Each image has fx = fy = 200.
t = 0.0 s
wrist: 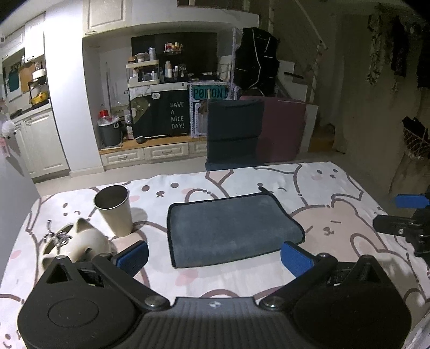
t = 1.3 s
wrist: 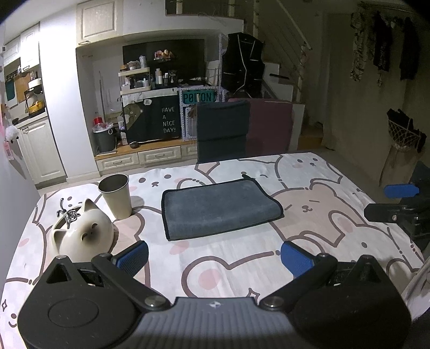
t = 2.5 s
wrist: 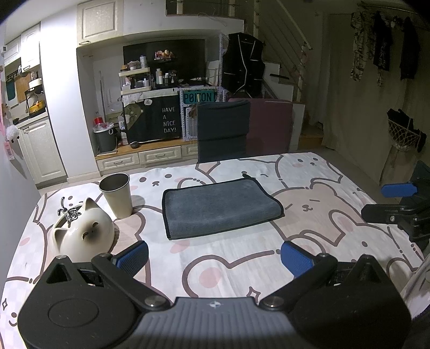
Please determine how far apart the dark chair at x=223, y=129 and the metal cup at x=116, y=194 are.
40.4 inches
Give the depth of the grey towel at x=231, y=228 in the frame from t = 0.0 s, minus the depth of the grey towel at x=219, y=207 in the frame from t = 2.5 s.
-2.9 inches
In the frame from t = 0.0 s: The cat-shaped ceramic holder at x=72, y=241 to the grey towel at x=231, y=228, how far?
13.5 inches
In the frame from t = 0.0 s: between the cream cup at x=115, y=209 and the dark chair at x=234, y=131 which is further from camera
the dark chair
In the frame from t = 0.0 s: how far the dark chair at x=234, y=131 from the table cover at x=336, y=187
31.2 inches
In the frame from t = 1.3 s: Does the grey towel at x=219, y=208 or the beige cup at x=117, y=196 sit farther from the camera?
the grey towel
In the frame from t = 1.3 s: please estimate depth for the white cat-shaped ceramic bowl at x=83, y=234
13.6 inches
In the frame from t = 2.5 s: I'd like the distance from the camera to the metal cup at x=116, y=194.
17.7 inches
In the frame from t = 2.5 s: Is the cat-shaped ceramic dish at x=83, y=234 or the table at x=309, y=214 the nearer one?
the cat-shaped ceramic dish
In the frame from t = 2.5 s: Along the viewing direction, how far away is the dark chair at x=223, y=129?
52.0 inches
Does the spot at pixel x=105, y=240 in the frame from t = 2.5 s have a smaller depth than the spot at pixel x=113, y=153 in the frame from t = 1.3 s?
yep
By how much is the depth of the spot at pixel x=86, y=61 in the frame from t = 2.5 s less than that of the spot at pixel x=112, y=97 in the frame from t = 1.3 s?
21.9 inches
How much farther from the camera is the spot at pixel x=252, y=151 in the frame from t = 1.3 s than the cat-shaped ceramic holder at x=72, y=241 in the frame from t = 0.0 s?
76.5 inches
